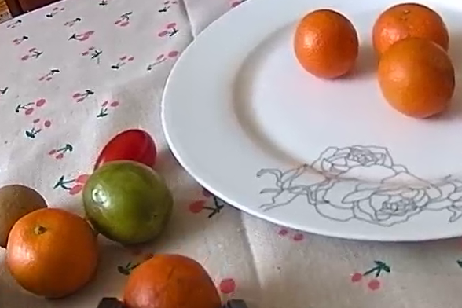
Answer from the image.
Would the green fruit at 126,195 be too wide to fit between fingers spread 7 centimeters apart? No
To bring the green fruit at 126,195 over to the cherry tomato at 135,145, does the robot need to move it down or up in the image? Up
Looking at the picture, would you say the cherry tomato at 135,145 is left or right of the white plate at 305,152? Left
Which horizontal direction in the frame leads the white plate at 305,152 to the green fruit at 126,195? Left
